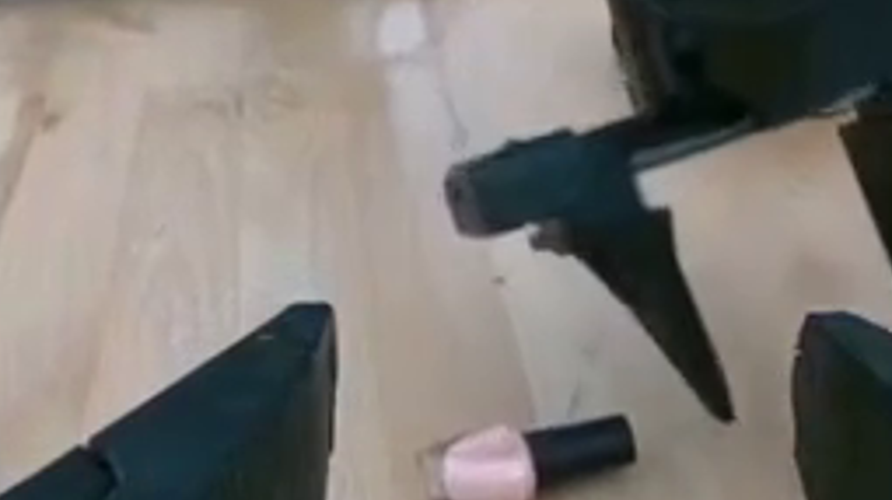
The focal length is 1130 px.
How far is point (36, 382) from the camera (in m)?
0.37
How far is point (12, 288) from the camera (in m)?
0.41
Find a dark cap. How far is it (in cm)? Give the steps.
Location: (575, 449)
Endpoints: (534, 460), (632, 435)
Apparent span = √((632 − 534)² + (460 − 435)²) = 101 px
Real span ≈ 3.0 cm
Distance = focal length × real span ÷ apparent span = 1130 × 3.0 ÷ 101 = 33.6 cm
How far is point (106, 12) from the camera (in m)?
0.62
